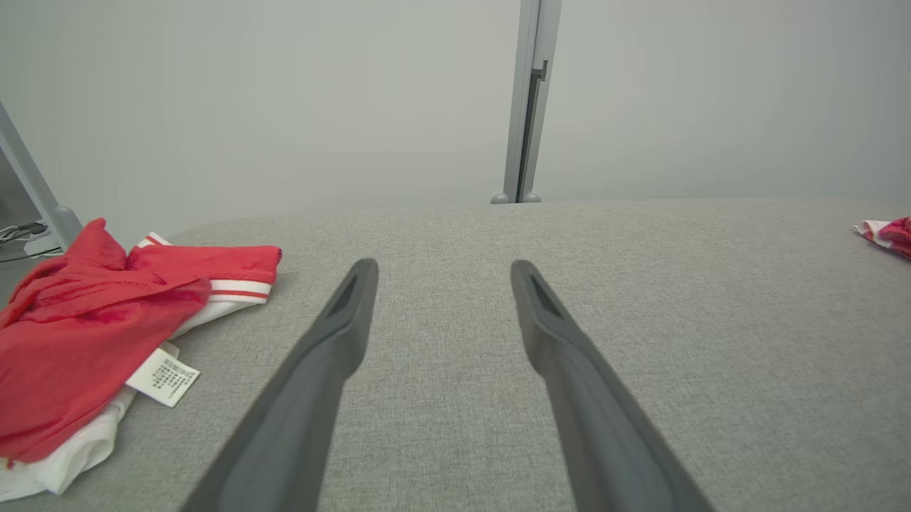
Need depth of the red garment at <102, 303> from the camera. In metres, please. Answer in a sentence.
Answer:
The z-distance from the camera to the red garment at <102, 303> is 0.208 m.
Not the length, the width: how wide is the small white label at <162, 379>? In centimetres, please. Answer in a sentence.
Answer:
Side to side, the width of the small white label at <162, 379> is about 3.0 cm.
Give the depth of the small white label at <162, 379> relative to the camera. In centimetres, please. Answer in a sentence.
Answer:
From the lens, the small white label at <162, 379> is about 21.0 cm away.
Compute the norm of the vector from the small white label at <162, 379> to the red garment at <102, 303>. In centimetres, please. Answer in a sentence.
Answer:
distance from the small white label at <162, 379> to the red garment at <102, 303> is roughly 6.1 cm
